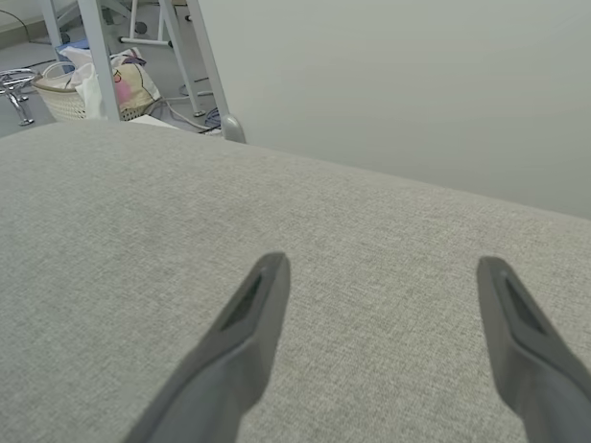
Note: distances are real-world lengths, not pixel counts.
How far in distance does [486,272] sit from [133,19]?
2687 mm

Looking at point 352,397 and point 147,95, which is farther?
point 147,95

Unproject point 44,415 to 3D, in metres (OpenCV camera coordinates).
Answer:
(-0.097, 0.076, 0.196)

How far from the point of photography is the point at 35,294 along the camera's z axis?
10.34 inches

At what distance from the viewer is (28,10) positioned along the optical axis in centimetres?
289.0

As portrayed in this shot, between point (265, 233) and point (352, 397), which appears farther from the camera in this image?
point (265, 233)

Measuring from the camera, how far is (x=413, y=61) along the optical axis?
0.494 metres

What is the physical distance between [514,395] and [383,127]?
1.705 feet

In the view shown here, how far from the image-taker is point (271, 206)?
301 mm

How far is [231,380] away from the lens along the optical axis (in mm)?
81

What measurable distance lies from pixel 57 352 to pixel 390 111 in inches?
17.22

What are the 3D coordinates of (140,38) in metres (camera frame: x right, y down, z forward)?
(-0.773, -0.926, 2.509)

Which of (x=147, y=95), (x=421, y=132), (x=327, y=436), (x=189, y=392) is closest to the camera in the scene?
(x=189, y=392)

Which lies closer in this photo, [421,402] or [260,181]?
[421,402]

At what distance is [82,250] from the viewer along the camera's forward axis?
290 mm

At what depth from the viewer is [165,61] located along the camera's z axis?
2065 mm

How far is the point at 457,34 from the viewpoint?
1.457ft

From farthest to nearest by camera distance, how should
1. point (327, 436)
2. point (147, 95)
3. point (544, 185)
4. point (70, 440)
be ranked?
point (147, 95) > point (544, 185) > point (70, 440) > point (327, 436)

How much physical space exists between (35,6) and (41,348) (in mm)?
3270

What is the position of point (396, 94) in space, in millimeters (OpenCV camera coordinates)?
(117, -147, 533)

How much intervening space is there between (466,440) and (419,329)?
52 mm

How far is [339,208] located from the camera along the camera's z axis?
289mm

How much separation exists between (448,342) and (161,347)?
0.401 ft
